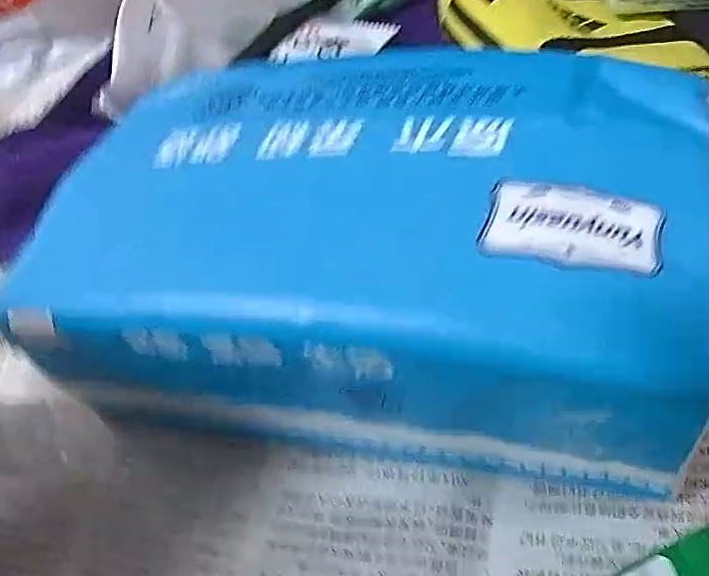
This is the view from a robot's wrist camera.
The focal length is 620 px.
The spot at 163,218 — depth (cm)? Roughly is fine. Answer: Maybe 12 cm.
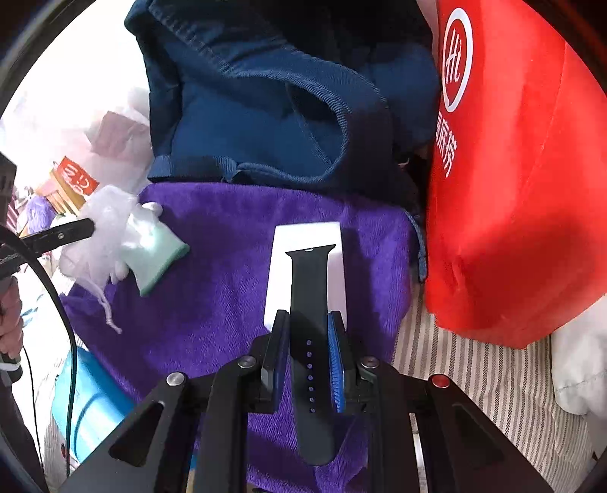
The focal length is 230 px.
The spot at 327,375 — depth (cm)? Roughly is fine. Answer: Maybe 11 cm.
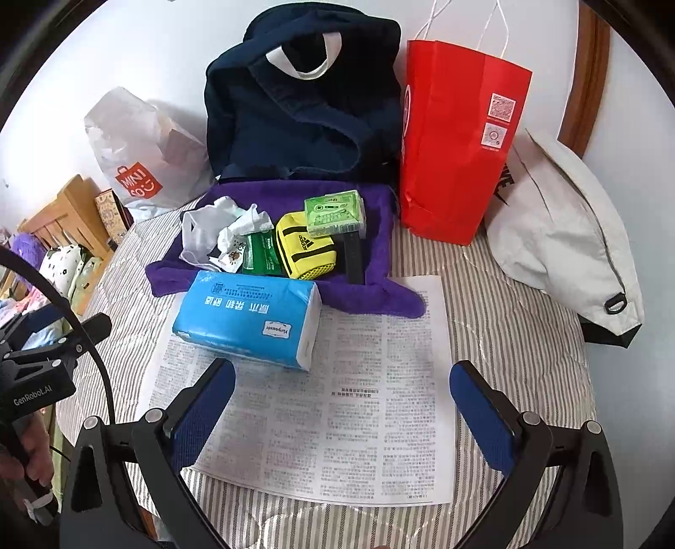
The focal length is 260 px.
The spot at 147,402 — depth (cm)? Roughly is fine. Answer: Maybe 24 cm.
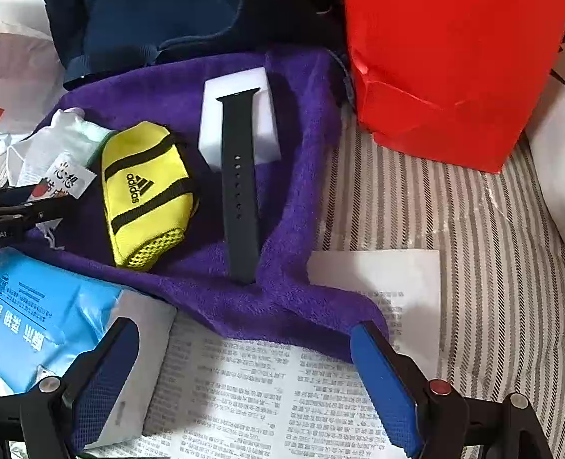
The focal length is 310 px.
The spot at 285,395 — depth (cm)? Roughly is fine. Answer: Maybe 14 cm.
